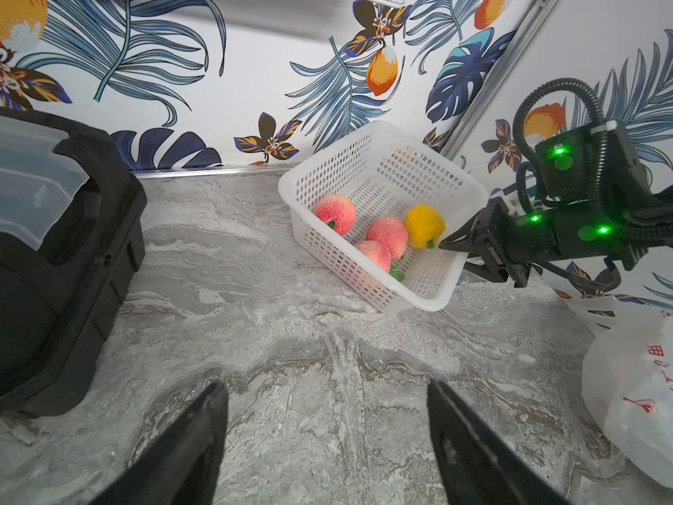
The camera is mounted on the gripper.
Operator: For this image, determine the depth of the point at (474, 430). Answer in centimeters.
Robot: 7.3 cm or so.
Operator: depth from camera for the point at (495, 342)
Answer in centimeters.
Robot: 47.3 cm from the camera.
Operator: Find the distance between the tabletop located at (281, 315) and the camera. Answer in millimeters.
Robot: The camera is 384 mm from the tabletop located at (281, 315).
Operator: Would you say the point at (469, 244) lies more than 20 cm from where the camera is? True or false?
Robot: true
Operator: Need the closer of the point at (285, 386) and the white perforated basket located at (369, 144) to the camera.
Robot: The point at (285, 386) is nearer.
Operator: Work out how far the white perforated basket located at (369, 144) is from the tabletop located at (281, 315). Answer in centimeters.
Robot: They're about 40.0 cm apart.
